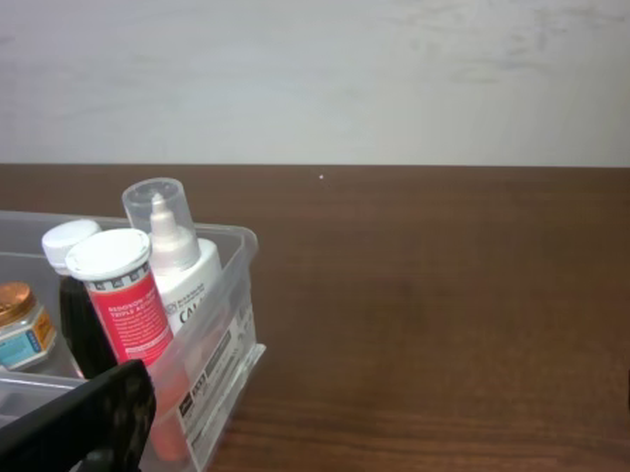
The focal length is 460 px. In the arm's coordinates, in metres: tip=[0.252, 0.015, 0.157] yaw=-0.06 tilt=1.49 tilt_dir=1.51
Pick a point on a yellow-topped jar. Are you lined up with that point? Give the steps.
Yellow-topped jar: at (4, 316)
Where the gripper would land if it went straight down: below the image
Error right in the image ≈ -0.246 m
Error up in the image ≈ 0.164 m
Image right, in the arm's axes = (cos(yaw), sin(yaw)) = (cos(-0.06), sin(-0.06)) = (0.998, -0.060)
Image up, in the arm's axes = (-sin(yaw), cos(yaw)) = (0.060, 0.998)
Move = error right × image right + error up × image up = -0.246 × (0.998, -0.060) + 0.164 × (0.060, 0.998) = (-0.236, 0.178) m
Goal = tip + move = (0.252, 0.015) + (-0.236, 0.178) = (0.016, 0.193) m
Length of the move = √((-0.236)² + 0.178²) = 0.296 m
Lined up (within 0.02 m)? 0.296 ≥ 0.02, so no
